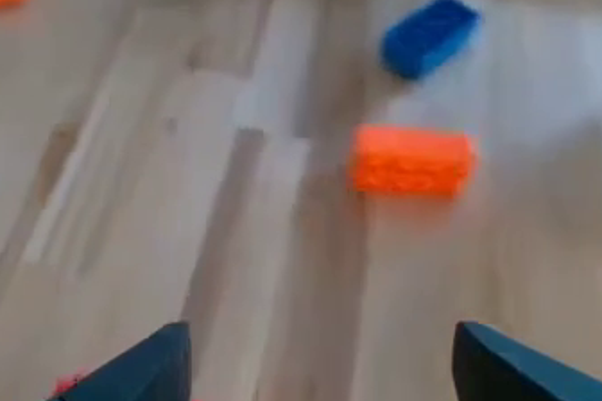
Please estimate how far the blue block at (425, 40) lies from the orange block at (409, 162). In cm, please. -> ~10.7 centimetres
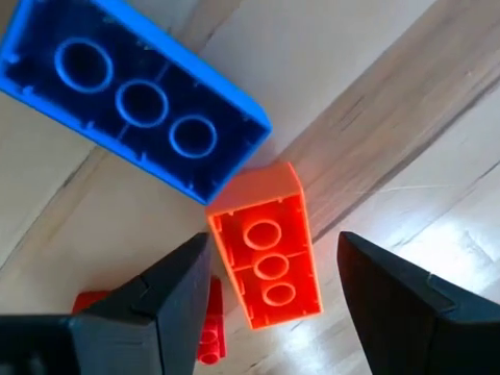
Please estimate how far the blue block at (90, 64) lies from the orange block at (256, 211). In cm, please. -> ~6.5 centimetres
